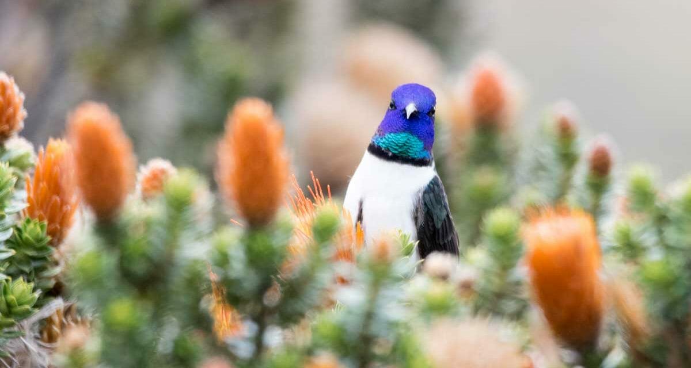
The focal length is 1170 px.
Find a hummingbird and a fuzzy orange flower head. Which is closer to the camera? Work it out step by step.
Hummingbird: pixel (404, 176), depth: about 39.3 cm
Fuzzy orange flower head: pixel (566, 274), depth: about 30.2 cm
Comparison: 30.2 < 39.3
Closer to the camera: fuzzy orange flower head
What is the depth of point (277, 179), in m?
0.309
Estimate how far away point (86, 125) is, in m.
0.304
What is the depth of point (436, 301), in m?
0.313
